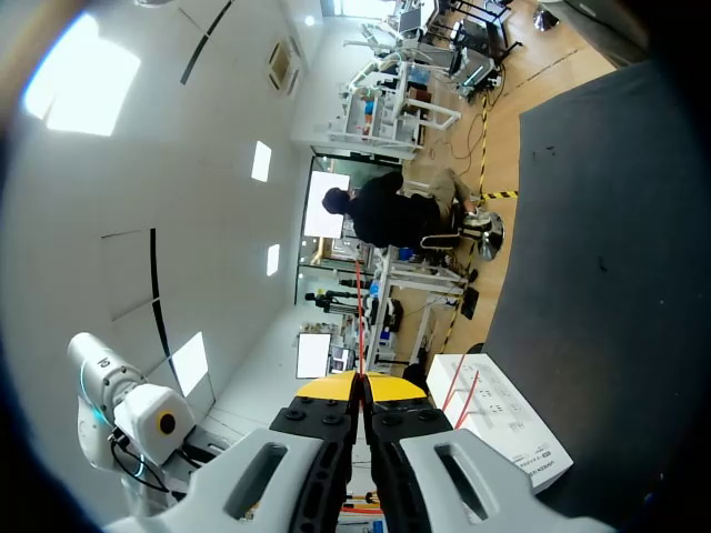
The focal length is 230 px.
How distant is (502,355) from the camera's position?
1.059ft

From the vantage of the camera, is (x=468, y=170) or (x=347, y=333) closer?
(x=468, y=170)

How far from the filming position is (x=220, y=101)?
161.4 centimetres

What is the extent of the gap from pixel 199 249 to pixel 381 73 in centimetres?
462.4

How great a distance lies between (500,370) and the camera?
12.50 inches

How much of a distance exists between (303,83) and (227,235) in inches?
135.03

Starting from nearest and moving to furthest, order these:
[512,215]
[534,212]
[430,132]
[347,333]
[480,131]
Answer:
1. [534,212]
2. [512,215]
3. [480,131]
4. [430,132]
5. [347,333]

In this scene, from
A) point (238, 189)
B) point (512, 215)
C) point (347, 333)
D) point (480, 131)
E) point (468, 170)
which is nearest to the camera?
point (512, 215)

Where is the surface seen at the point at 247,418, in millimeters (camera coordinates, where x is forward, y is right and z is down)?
(2348, -1486, 1903)

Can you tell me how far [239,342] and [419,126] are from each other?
4.951m

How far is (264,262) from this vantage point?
4099mm

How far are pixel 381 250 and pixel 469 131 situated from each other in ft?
5.210

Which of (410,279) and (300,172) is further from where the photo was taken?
(300,172)

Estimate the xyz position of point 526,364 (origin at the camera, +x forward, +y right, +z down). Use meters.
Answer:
(0.263, 0.243, 0.137)

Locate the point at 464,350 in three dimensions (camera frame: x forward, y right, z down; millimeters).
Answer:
(1713, 848, 643)

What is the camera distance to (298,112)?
369.2cm

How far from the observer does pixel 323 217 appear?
2.088m

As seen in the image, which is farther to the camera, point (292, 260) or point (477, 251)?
point (292, 260)

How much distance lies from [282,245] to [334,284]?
176.8 centimetres

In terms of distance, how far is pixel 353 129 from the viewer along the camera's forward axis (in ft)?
12.398

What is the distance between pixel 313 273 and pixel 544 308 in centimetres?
590.9

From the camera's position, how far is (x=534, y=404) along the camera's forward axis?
0.217 m

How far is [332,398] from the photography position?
77 millimetres
